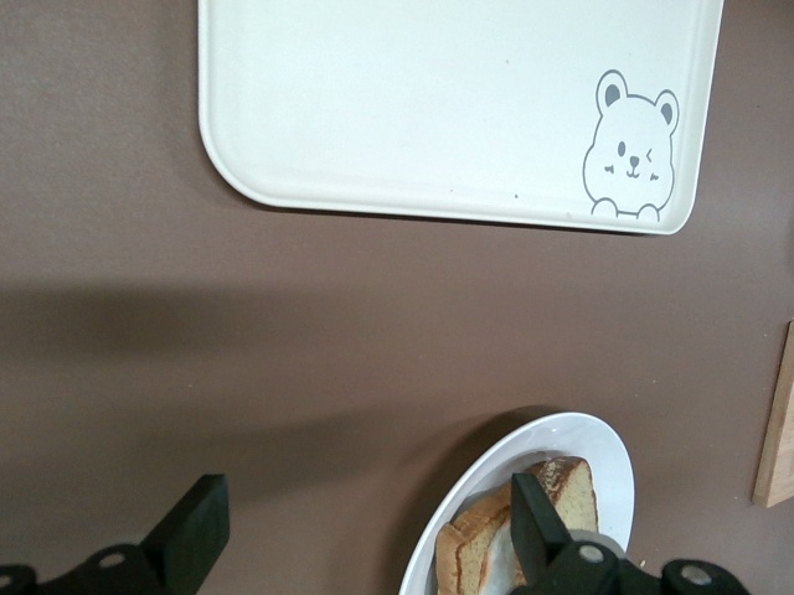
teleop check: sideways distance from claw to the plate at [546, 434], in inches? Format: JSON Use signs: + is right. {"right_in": 4.2}
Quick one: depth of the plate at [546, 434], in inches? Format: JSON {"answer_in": 12.7}
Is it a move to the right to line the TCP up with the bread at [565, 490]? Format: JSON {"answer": true}
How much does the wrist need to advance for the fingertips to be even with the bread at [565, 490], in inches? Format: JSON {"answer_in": 4.7}
